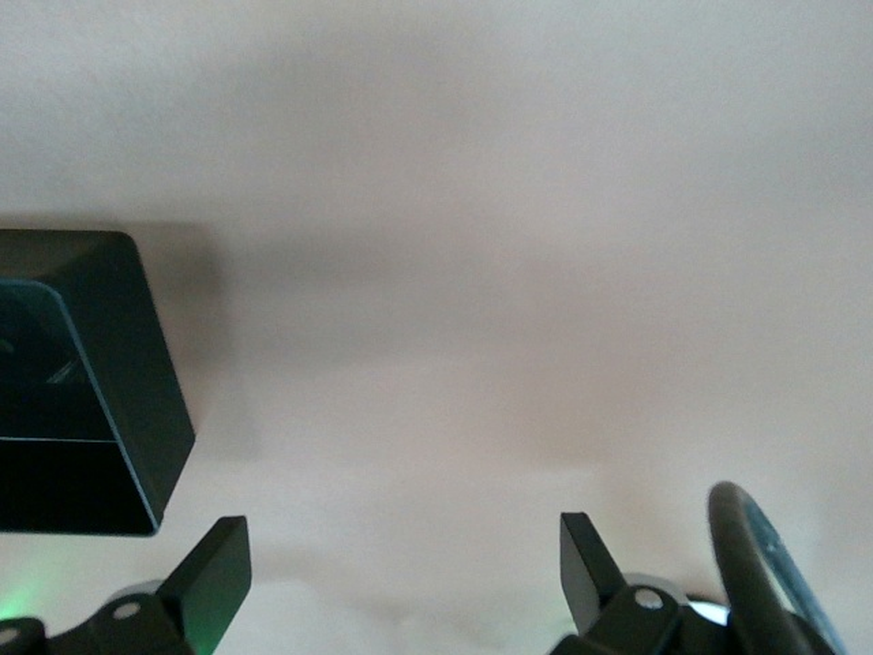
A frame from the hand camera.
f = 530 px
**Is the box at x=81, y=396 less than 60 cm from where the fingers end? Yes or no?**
Yes

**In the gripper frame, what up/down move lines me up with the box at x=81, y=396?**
3.6 cm down

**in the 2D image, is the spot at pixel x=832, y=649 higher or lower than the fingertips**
Lower

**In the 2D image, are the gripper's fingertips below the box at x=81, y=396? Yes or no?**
Yes

